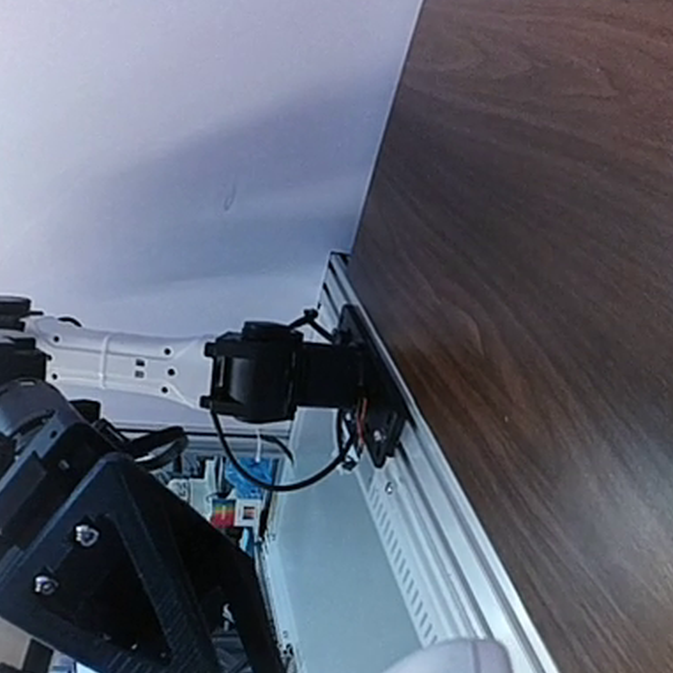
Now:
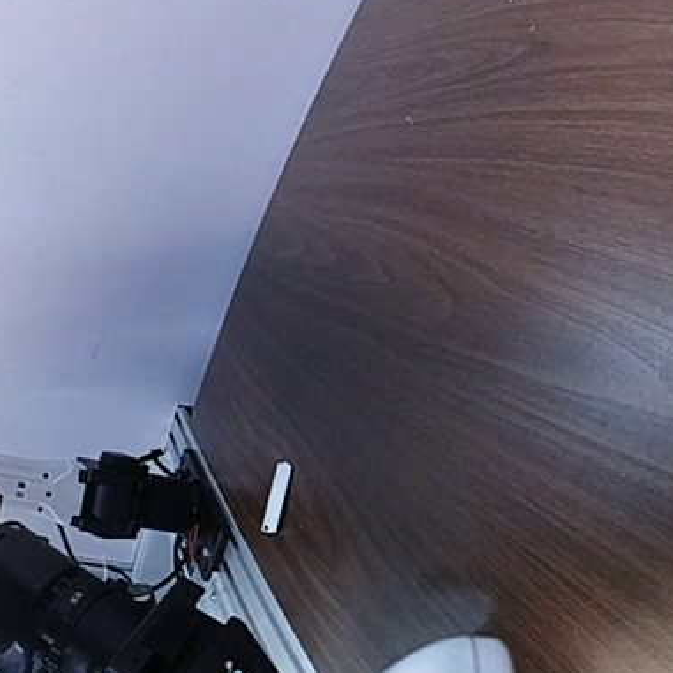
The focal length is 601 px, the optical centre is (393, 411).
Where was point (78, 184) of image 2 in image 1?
[180, 17]
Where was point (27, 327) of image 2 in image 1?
[143, 187]
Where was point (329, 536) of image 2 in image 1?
[550, 438]
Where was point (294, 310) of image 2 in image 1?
[475, 134]
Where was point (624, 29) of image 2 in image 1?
out of view
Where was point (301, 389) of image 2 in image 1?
[497, 237]
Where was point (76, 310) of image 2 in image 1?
[199, 158]
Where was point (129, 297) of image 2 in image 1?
[261, 136]
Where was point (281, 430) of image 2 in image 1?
[472, 288]
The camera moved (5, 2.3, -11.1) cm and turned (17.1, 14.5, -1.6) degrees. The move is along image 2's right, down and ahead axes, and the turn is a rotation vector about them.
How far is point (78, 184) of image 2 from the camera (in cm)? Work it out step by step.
In image 1: (180, 17)
Lens distortion: too large to triangulate
Depth by eye ~ 64.2 cm
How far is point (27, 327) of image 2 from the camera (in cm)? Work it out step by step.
In image 1: (143, 187)
Lens distortion: too large to triangulate
Depth by eye ~ 67.4 cm
